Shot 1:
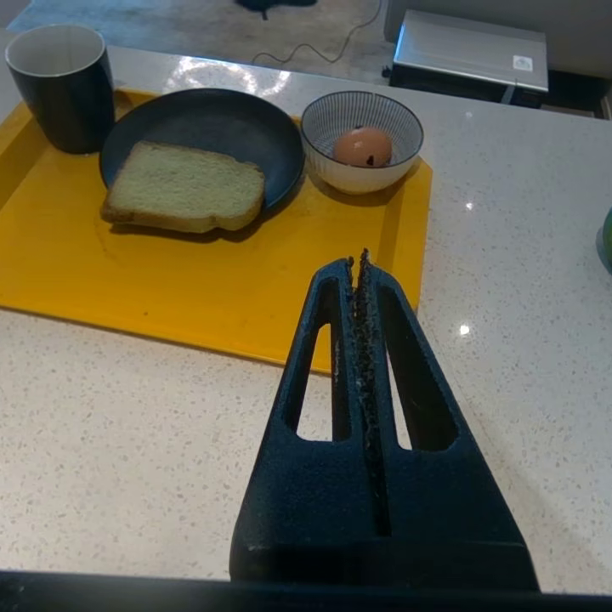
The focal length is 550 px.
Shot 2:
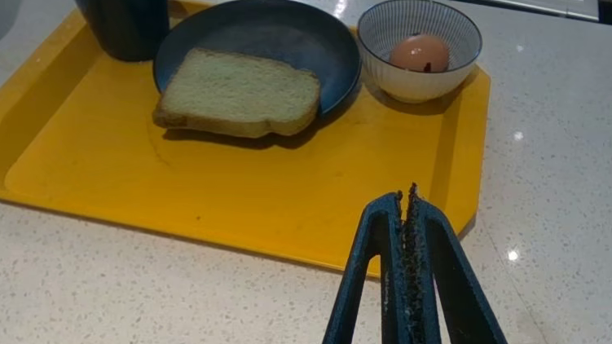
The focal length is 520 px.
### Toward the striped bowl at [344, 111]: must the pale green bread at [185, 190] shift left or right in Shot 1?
Right.

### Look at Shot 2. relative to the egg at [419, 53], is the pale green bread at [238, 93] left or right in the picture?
Left.

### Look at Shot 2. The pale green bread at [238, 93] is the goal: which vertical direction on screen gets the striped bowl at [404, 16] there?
Down.

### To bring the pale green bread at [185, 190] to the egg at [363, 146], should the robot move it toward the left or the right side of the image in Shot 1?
Right.

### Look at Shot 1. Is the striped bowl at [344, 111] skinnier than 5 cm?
Nope.

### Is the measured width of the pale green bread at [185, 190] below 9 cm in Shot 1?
Nope.

